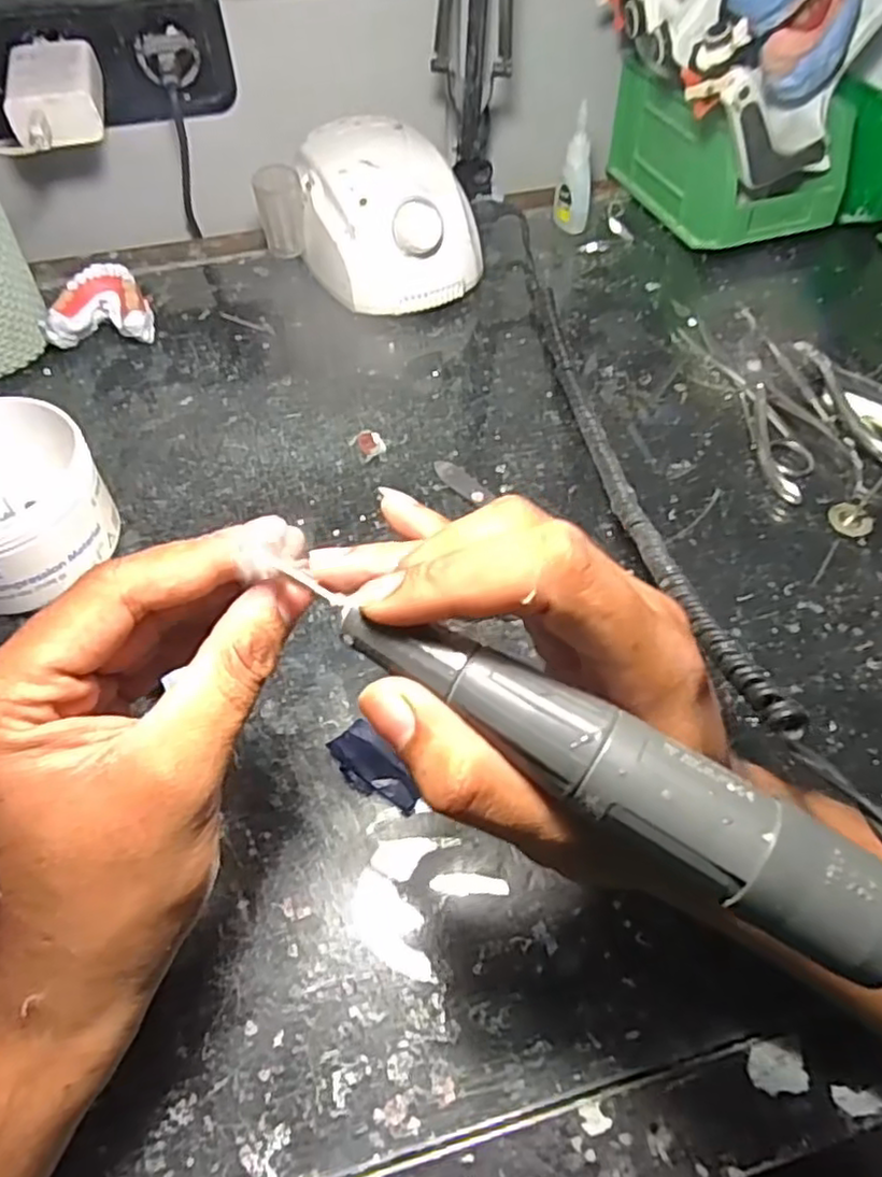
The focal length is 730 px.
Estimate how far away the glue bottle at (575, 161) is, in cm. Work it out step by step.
Endpoints: (584, 99), (569, 235)
Real size ≈ 10.1 cm
Size in the image = √((584 - 569)² + (235 - 99)²) = 137 px
Distance from the camera = focal length × real size / size in the image = 730 × 10.1 / 137 = 53.8 cm
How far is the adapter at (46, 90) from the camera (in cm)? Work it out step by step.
Endpoints: (43, 39), (43, 152)
Real size ≈ 7.1 cm
Size in the image = 152 - 39 = 113 px
Distance from the camera = focal length × real size / size in the image = 730 × 7.1 / 113 = 45.9 cm
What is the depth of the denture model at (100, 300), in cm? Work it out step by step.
Endpoints: (43, 324), (155, 324)
Real size ≈ 7.4 cm
Size in the image = 155 - 43 = 112 px
Distance from the camera = focal length × real size / size in the image = 730 × 7.4 / 112 = 48.2 cm
